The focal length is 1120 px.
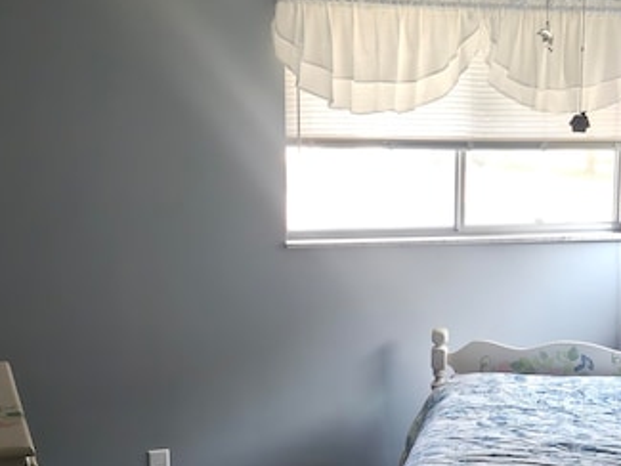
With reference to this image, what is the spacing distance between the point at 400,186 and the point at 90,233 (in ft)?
3.65

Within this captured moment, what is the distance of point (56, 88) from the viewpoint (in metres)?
3.63

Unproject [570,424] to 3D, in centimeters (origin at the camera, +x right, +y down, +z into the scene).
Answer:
(76, 56, 323)

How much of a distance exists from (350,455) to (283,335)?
20.3 inches

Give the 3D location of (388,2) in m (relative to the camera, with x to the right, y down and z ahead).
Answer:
(0.27, -0.78, 3.83)

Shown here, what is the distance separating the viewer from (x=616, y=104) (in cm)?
412

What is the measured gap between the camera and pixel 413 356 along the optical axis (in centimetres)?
402

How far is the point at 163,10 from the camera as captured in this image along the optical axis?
12.1 ft

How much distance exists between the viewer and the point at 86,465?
3.75m

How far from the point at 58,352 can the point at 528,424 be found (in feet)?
5.08

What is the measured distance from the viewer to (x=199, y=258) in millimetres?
3798

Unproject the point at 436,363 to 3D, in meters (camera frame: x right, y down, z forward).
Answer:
(0.43, 0.45, 3.80)

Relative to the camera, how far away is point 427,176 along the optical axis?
13.4 feet

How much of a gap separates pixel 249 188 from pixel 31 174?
71cm

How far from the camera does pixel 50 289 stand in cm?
368

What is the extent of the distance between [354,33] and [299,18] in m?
0.20

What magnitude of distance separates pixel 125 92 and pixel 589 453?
185 cm

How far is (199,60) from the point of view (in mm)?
3733
